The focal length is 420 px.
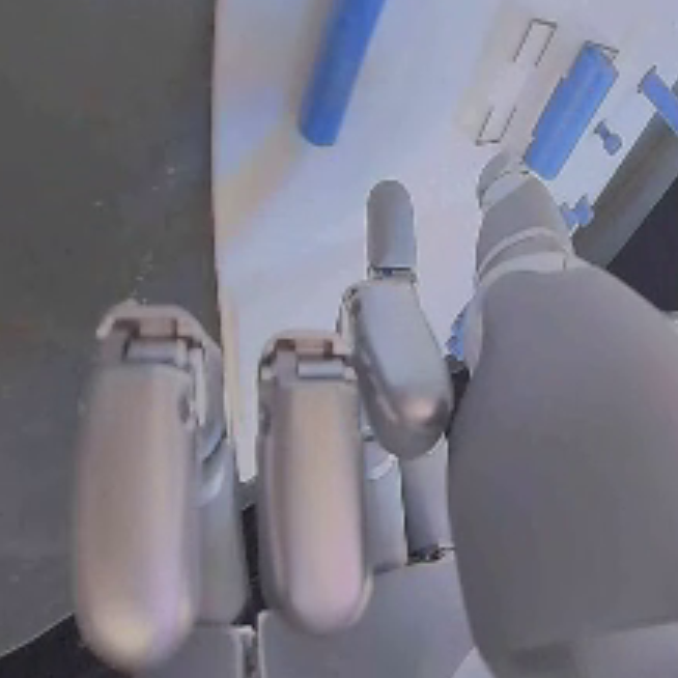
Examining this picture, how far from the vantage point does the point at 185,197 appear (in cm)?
14.3

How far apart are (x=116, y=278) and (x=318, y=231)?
8.6 centimetres

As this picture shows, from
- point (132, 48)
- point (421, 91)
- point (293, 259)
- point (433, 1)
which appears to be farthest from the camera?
point (293, 259)

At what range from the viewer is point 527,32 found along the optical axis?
136 millimetres

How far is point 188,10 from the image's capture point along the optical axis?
0.324 feet

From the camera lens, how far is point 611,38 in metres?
0.175

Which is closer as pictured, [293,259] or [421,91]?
[421,91]

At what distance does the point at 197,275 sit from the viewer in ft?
0.569

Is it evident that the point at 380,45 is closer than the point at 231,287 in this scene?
Yes

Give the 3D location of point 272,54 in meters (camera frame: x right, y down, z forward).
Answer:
(-0.023, -0.066, 0.116)

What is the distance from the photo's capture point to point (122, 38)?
0.314 feet

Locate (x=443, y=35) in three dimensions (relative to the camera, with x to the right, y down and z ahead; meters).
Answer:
(0.034, -0.091, 0.137)

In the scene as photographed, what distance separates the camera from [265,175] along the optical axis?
0.490ft

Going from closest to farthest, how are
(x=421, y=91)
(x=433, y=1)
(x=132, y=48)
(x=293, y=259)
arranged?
(x=132, y=48) < (x=433, y=1) < (x=421, y=91) < (x=293, y=259)

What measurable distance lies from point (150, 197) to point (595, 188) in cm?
37.4

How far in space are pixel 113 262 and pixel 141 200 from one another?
0.024 m

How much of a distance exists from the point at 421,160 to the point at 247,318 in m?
0.103

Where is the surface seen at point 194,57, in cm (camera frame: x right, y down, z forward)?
(-4.5, -6.2, 11.0)

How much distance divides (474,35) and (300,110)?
0.073 meters

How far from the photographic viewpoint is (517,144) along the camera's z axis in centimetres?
18.7

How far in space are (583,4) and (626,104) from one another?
13.5cm

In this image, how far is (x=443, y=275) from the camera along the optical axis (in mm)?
294

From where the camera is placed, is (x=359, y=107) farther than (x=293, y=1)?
Yes
